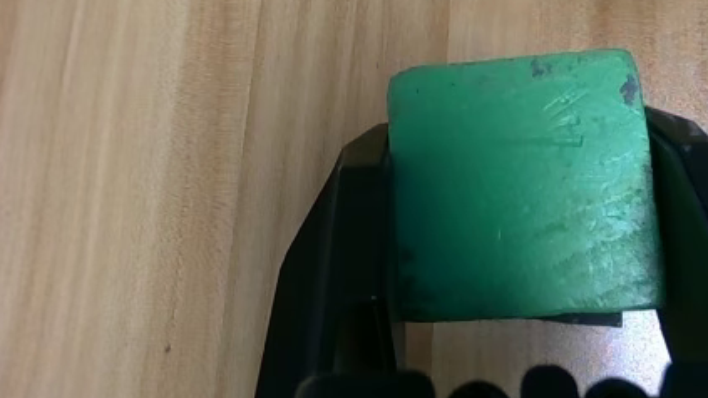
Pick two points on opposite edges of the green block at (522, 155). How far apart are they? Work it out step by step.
Physical size ≈ 4.3 cm
Edge pixels: (517, 58), (531, 318)
Size in pixels = √((531 − 517)² + (318 − 58)²) = 260 px
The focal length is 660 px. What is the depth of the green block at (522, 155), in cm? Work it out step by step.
Depth = focal length × physical size ÷ size in pixels = 660 × 4.3 ÷ 260 = 10.9 cm
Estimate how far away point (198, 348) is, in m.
0.18
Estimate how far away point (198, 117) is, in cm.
20.0
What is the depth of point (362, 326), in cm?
8.3
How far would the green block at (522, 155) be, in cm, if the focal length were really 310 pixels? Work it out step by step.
Depth = focal length × physical size ÷ size in pixels = 310 × 4.3 ÷ 260 = 5.1 cm
